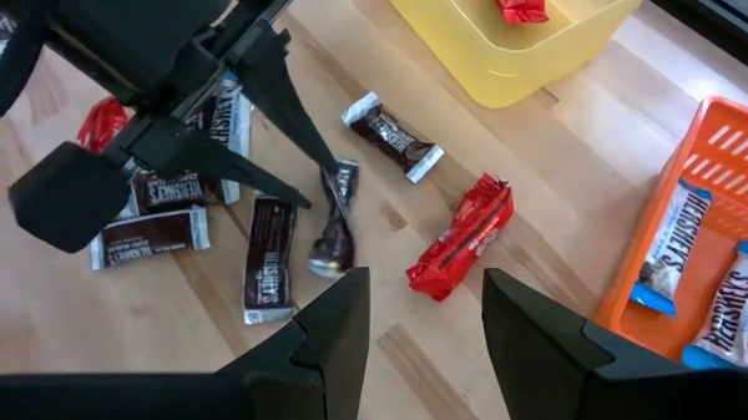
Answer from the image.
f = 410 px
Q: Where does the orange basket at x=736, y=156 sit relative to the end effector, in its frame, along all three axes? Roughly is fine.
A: 19 cm right, 1 cm up and 14 cm forward.
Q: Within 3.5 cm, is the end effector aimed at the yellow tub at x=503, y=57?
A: No.
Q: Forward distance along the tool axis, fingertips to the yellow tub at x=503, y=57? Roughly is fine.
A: 15 cm.
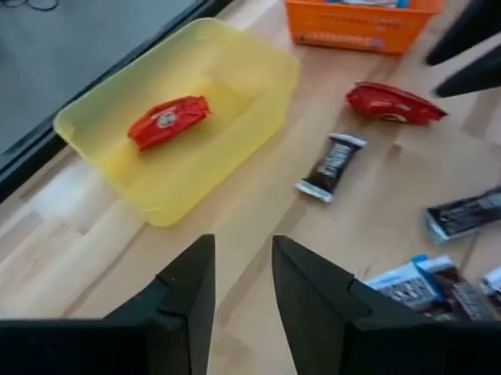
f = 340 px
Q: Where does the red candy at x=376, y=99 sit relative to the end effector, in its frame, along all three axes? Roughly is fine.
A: 14 cm right, 3 cm up and 23 cm forward.
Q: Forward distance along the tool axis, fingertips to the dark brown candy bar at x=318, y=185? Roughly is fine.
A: 17 cm.
